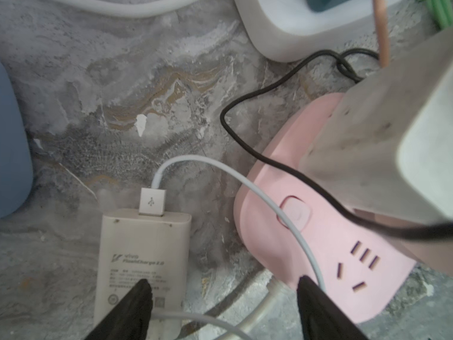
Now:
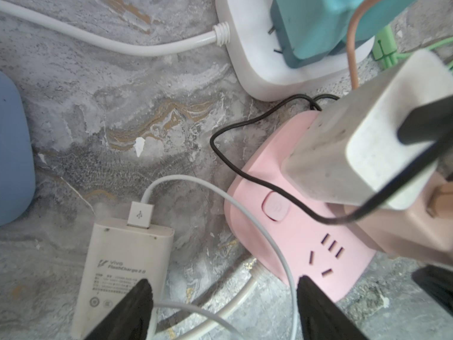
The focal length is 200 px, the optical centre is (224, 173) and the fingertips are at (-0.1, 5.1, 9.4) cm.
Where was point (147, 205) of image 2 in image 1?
[158, 190]
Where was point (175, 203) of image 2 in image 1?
[184, 186]
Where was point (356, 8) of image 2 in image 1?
out of view
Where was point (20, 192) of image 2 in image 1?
[16, 181]
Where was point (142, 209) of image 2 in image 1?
[153, 195]
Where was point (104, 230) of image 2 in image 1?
[114, 222]
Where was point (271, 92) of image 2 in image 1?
[290, 48]
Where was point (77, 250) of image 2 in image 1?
[83, 241]
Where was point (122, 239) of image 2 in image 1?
[134, 230]
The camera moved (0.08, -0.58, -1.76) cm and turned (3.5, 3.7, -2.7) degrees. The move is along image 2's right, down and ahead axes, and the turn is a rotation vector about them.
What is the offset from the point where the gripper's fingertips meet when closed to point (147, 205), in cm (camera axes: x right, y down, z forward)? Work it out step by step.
Match in image 1: (158, 190)
Lens distortion: small
Corrected for the turn = (158, 190) rotated by (-3.5, -3.7, 2.7) degrees = (142, 199)
Disparity in y = 199 − 205 = -6 px, too small to triangulate
Estimated depth ≈ 12.7 cm
Right of the camera = (x − centre x) × depth ÷ focal length = (147 − 224) × 12.7 ÷ 200 = -4.9 cm
Down from the camera = (y − centre y) × depth ÷ focal length = (205 − 173) × 12.7 ÷ 200 = 2.0 cm
From the fingertips = (right, down, depth) − fingertips = (-4.9, 2.0, 12.7) − (-0.1, 5.1, 9.4) = (-4.8, -3.1, 3.3) cm
Between the fingers? no
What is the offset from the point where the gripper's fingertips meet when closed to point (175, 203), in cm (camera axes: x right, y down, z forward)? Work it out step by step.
Match in image 1: (184, 186)
Lens distortion: small
Corrected for the turn = (184, 186) rotated by (-3.5, -3.7, 2.7) degrees = (169, 196)
Disparity in y = 196 − 203 = -7 px, too small to triangulate
Estimated depth ≈ 14.4 cm
Right of the camera ≈ -3.5 cm
Down from the camera ≈ 2.0 cm
From the fingertips = (right, down, depth) − fingertips = (-3.5, 2.0, 14.4) − (-0.1, 5.1, 9.4) = (-3.4, -3.1, 5.0) cm
Between the fingers? no
